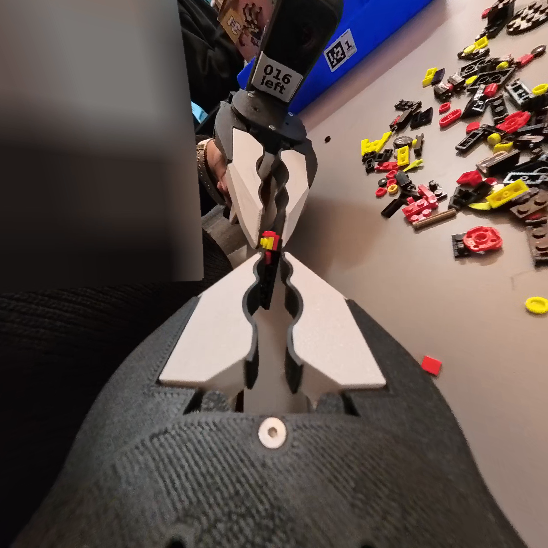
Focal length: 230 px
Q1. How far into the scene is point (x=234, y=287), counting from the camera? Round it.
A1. Around 10 centimetres

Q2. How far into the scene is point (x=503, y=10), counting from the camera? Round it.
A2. Around 20 centimetres

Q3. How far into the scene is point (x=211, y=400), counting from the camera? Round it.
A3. Around 6 centimetres

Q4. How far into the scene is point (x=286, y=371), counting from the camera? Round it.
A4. Around 8 centimetres

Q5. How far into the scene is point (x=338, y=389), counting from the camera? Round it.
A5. Around 6 centimetres

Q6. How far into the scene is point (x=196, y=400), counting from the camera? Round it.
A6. Around 6 centimetres

